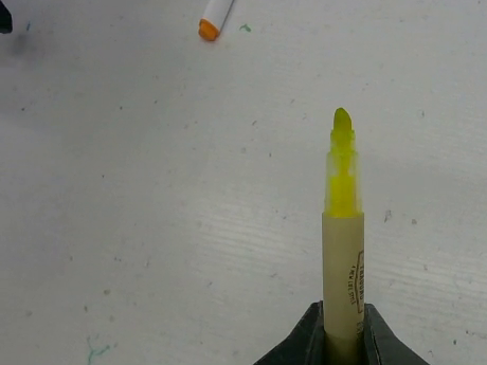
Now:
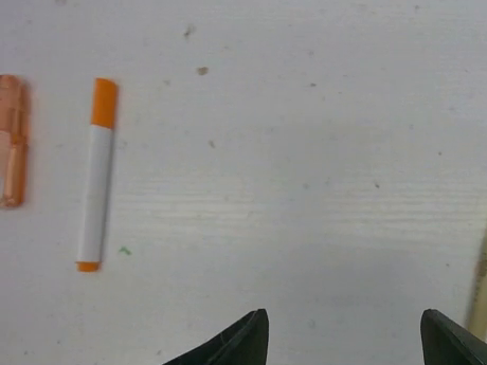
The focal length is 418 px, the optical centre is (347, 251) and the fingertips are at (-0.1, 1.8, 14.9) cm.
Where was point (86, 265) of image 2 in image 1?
[208, 27]
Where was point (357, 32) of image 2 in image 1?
out of view
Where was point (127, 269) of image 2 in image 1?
[245, 41]
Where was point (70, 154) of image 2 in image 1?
out of view
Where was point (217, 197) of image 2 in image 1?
out of view
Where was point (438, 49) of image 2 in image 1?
out of view
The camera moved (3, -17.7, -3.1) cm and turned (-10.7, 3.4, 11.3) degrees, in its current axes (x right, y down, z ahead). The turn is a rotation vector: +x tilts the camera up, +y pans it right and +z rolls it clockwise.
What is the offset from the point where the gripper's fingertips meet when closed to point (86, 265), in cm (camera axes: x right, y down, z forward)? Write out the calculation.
In image 1: (208, 27)
Lens distortion: small
Corrected for the turn = (208, 27) rotated by (10.7, -3.4, -11.3) degrees = (104, -52)
Shift in y = -52 − 265 = -317 px
Pixels from centre = -52 − 251 = -303 px
Depth = (focal length × move down − pixels from centre × move ahead) ÷ shift = (418 × (-17.7) − (-303) × (-3.1)) ÷ (-317) = (-7398.6 − 939.3) ÷ (-317) = -8337.9 ÷ (-317) = 26.3 cm
Right of the camera ≈ -16.6 cm
Down from the camera ≈ 0.9 cm
Offset = (right, down, depth) − fingertips = (-16.6, 0.9, 26.3) − (-0.1, 1.8, 14.9) = (-16.5, -0.9, 11.4) cm
Would closing now pinch that exact spot? no
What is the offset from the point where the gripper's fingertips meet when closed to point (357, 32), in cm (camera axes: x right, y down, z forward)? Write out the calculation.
In image 1: out of view, so can't triangulate
Estimated depth ≈ 25.5 cm
Right of the camera = (x − centre x) × depth ÷ focal length = (357 − 347) × 25.5 ÷ 418 = 0.6 cm
Down from the camera = (y − centre y) × depth ÷ focal length = (32 − 251) × 25.5 ÷ 418 = -13.4 cm
Offset = (right, down, depth) − fingertips = (0.6, -13.4, 25.5) − (-0.1, 1.8, 14.9) = (0.7, -15.2, 10.6) cm
Would closing now pinch that exact spot? no
